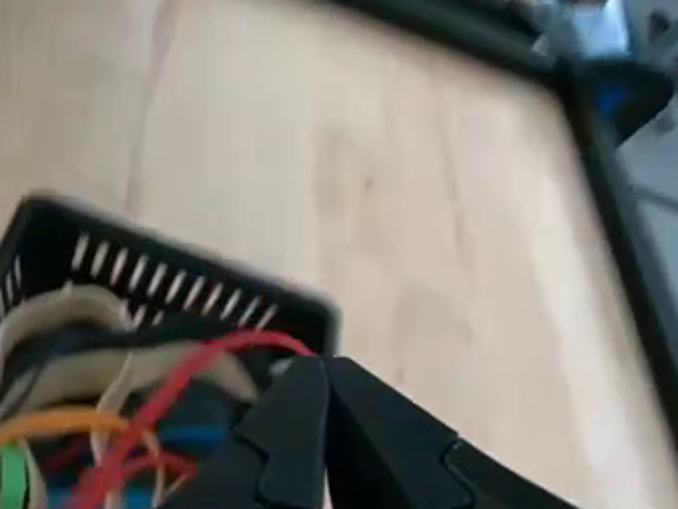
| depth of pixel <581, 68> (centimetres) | 50 |
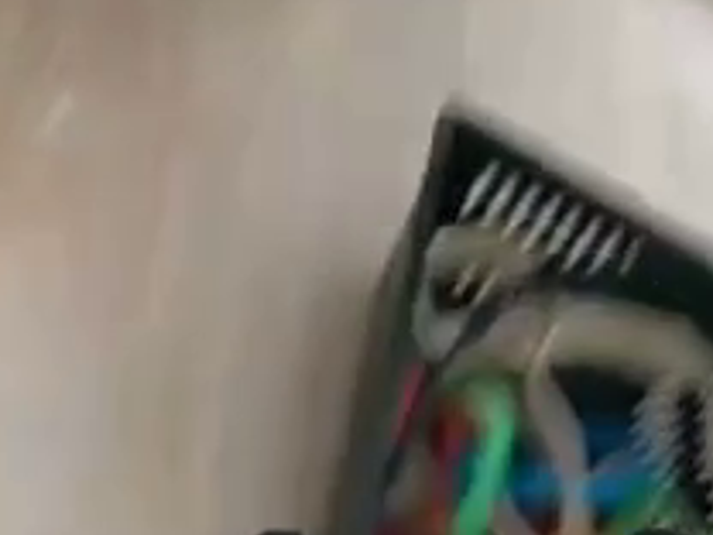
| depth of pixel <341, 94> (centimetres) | 36 |
